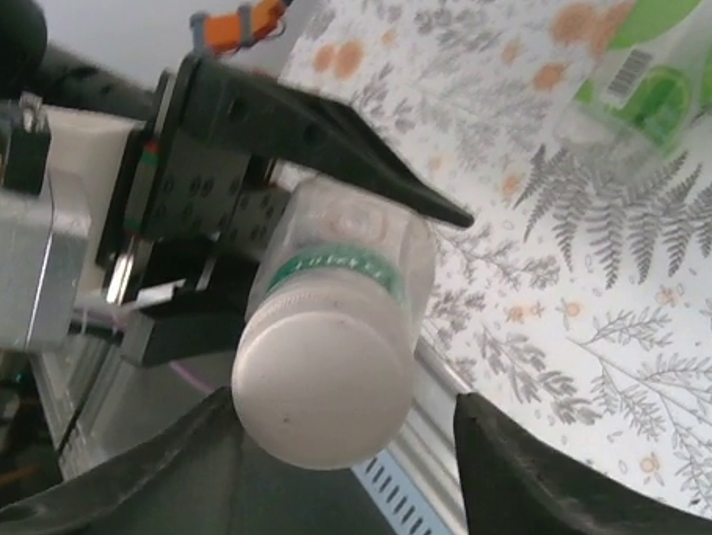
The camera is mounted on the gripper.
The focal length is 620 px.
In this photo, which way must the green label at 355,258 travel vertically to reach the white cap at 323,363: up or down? Down.
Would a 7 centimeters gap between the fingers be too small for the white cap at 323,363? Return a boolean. False
